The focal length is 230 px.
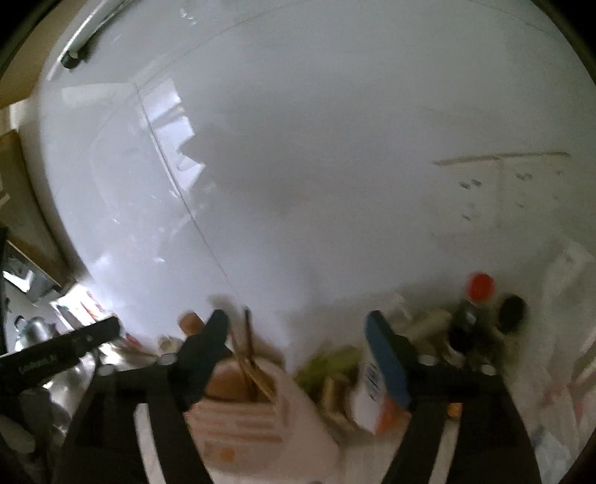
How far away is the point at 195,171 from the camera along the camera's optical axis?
0.618 ft

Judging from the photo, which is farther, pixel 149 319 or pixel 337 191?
pixel 149 319

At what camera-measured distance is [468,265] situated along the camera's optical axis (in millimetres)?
212

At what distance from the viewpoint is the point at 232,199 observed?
7.98 inches

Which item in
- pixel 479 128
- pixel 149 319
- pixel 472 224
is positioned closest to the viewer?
pixel 479 128

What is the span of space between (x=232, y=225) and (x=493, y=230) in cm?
28.0

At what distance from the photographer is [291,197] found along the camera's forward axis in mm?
197

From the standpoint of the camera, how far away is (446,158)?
0.158 m

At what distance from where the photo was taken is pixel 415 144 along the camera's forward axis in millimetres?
158

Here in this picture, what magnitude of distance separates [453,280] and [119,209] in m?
0.411

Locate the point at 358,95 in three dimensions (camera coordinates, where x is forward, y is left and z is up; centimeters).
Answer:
(14.2, -4.5, 12.1)

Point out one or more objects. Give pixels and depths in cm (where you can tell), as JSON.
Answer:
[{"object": "carton", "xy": [376, 395]}, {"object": "holder", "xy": [257, 417], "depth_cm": 15.8}, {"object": "chopsticks", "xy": [250, 342]}, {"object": "red-capped bottle", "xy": [475, 313], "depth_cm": 20.3}]

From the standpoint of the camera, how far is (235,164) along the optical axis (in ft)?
0.601

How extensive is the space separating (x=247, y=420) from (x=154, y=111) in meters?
0.292

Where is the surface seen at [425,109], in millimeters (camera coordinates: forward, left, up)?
(139, -102, 116)

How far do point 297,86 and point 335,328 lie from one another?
0.268m

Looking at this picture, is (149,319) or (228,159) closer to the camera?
(228,159)

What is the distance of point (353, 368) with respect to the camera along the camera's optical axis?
9.51 inches
